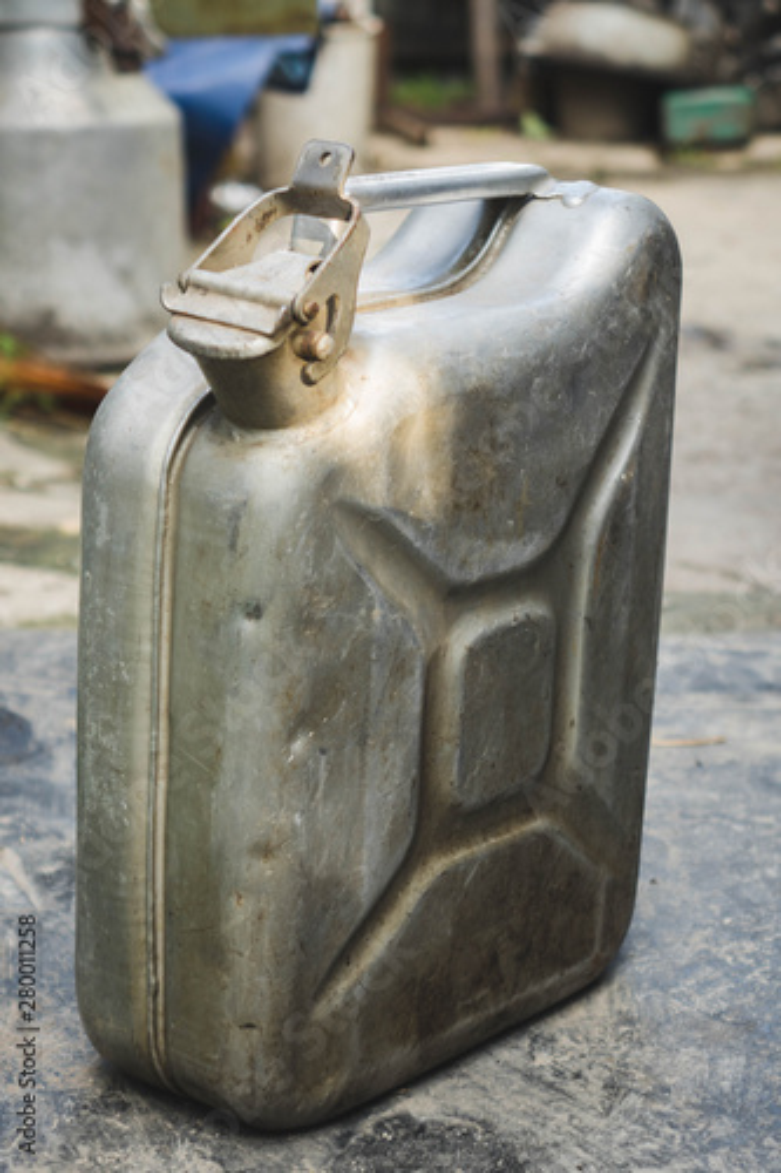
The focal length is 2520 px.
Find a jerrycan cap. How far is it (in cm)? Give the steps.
Location: (280, 273)
Endpoints: (209, 362), (352, 153)
Size in the image = sqrt((352 - 209)^2 + (362 - 153)^2) = 253 px
Physical size ≈ 10.0 cm
Depth = focal length * physical size / size in the image = 2520 * 10.0 / 253 = 99.6 cm
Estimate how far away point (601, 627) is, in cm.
115.4
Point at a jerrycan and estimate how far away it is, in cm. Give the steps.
Location: (374, 636)
Endpoints: (268, 1122), (472, 172)
Size in the image = sqrt((472 - 268)^2 + (1122 - 172)^2) = 972 px
Physical size ≈ 41.0 cm
Depth = focal length * physical size / size in the image = 2520 * 41.0 / 972 = 106.3 cm
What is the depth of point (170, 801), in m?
1.049
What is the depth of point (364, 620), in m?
1.034
